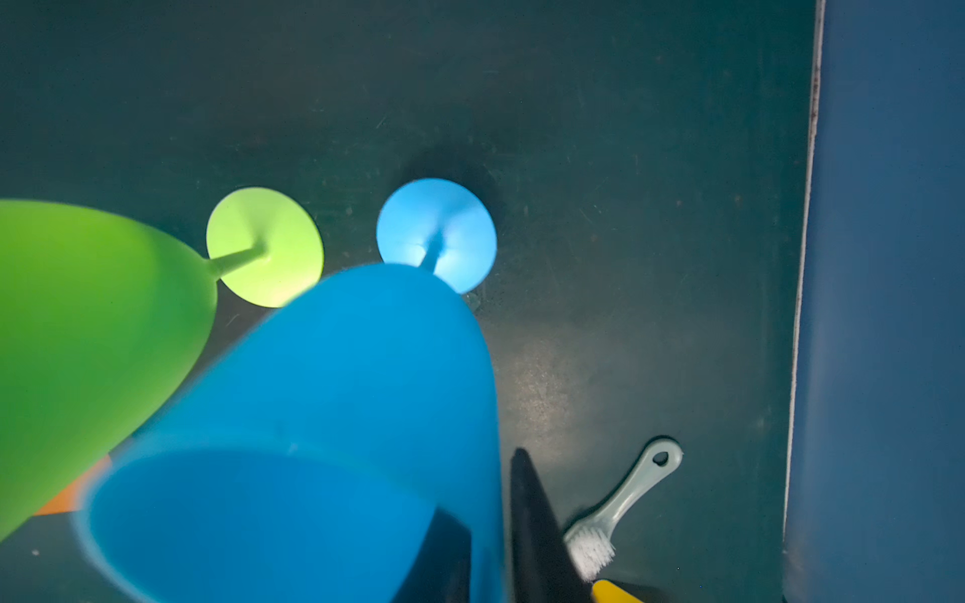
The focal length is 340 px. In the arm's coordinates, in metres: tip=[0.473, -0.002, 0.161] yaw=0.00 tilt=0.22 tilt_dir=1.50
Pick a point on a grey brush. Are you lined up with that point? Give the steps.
Grey brush: pixel (621, 501)
Going straight down, the gripper lands at: (478, 299)
Offset right in the image ≈ 0.116 m
Offset up in the image ≈ -0.165 m
Image right, in the arm's axes = (cos(yaw), sin(yaw)) = (cos(0.00), sin(0.00)) = (1.000, 0.000)
Image up, in the arm's axes = (-sin(yaw), cos(yaw)) = (0.000, 1.000)
Move = offset right × image right + offset up × image up = 0.116 × (1.000, 0.000) + (-0.165) × (0.000, 1.000) = (0.116, -0.165) m
Target = tip + move = (0.473, -0.002) + (0.116, -0.165) = (0.589, -0.167) m
Distance to move = √(0.116² + (-0.165)²) = 0.202 m
Lined up (within 0.02 m)? 0.202 ≥ 0.02, so no
